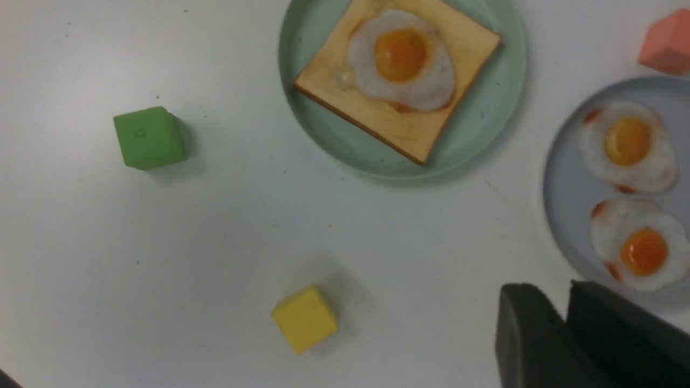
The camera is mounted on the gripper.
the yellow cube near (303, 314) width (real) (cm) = 3.8
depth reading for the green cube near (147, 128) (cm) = 35.2
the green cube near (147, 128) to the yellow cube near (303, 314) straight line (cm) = 17.5
